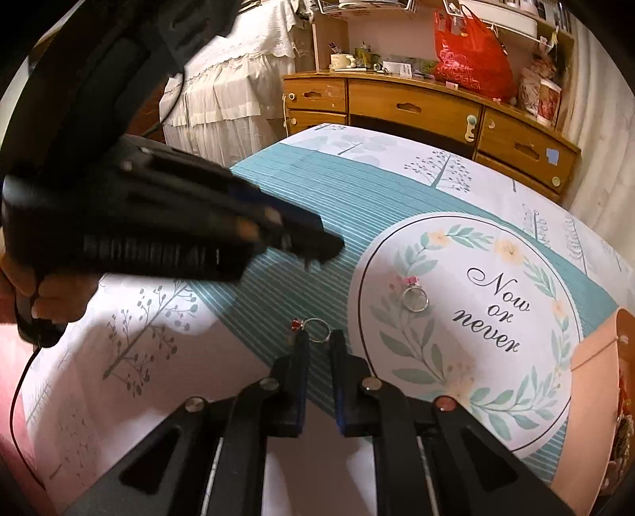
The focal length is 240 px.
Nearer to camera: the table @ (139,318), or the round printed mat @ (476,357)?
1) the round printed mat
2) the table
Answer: 1
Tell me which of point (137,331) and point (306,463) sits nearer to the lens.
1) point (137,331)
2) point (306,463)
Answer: 2
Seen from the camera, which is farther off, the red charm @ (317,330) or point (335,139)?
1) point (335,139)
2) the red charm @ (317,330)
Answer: 1
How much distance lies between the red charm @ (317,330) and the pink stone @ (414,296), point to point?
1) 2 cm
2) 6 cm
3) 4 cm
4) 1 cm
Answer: 2
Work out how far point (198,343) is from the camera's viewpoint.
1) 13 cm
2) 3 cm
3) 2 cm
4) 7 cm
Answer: 1
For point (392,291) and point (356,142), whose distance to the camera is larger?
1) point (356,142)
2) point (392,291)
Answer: 1
